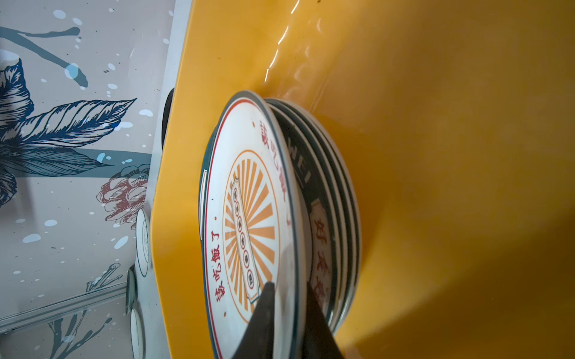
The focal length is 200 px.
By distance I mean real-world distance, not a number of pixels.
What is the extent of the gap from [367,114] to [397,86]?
0.020 m

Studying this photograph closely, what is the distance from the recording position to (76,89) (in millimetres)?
405

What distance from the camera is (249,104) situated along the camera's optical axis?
0.132 metres

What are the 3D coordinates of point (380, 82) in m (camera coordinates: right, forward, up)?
(0.055, 0.117, 0.051)

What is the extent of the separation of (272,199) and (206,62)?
11.6 centimetres

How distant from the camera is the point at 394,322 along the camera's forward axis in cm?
11.4

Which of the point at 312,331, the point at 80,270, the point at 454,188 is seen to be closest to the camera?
the point at 312,331

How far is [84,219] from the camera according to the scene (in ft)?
1.902

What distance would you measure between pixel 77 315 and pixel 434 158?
1.155 metres

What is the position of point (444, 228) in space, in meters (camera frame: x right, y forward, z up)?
(0.076, 0.097, -0.023)

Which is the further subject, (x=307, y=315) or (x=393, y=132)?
(x=393, y=132)

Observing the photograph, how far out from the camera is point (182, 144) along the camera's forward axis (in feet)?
0.644

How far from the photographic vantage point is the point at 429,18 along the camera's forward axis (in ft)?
0.324

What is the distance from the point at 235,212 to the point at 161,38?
1.461ft

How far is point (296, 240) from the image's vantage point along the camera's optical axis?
0.233 feet

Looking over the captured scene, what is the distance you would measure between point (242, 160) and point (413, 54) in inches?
4.85

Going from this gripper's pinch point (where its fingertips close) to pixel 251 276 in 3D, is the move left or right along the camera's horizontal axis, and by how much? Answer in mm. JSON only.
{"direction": "left", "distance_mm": 25}

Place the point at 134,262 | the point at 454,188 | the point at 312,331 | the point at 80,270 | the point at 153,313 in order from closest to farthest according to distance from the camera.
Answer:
the point at 312,331 → the point at 454,188 → the point at 153,313 → the point at 80,270 → the point at 134,262

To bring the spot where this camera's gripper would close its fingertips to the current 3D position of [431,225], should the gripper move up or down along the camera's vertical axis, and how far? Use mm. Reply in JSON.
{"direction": "up", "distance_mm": 27}

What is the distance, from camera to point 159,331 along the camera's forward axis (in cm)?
51.9

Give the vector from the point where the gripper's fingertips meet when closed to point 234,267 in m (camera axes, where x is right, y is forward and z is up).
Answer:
(-0.045, 0.081, -0.024)

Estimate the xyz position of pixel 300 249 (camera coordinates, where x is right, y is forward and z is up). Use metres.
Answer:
(0.005, 0.071, -0.024)

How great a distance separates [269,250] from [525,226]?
0.386 ft

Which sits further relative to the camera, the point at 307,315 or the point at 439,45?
the point at 439,45

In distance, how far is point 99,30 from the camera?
370 mm

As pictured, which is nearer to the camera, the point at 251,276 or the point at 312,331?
the point at 312,331

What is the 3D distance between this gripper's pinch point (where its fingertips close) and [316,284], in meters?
0.017
